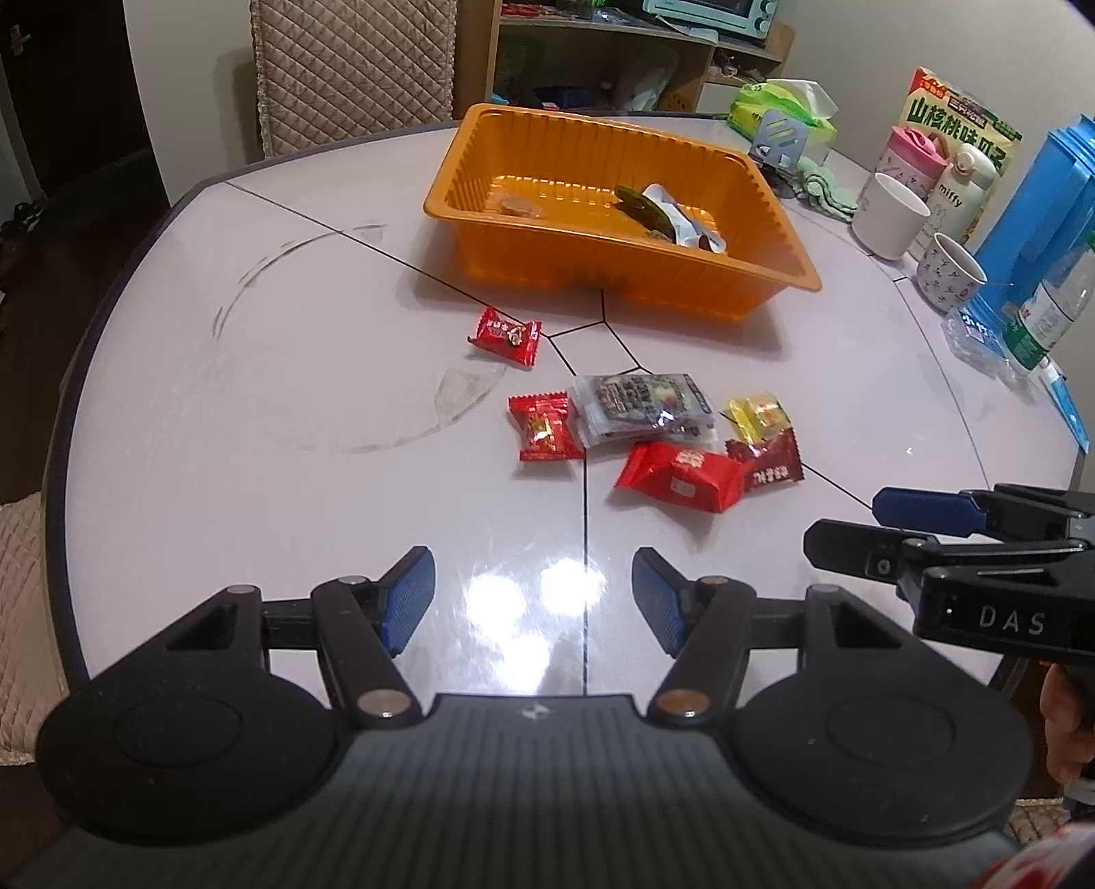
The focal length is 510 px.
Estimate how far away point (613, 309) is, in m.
0.361
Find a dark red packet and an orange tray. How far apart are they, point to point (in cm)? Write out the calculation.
Dark red packet: pixel (514, 340), depth ~ 31.0 cm
Orange tray: pixel (564, 161), depth ~ 43.6 cm
Gap in the image plane ~ 20.5 cm
Depth gap = 43.6 - 31.0 = 12.6 cm
Distance = sqrt(gap in the image plane**2 + depth gap**2) = sqrt(20.5**2 + 12.6**2) = 24.1 cm
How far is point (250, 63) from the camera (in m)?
0.853
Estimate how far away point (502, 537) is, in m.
0.256
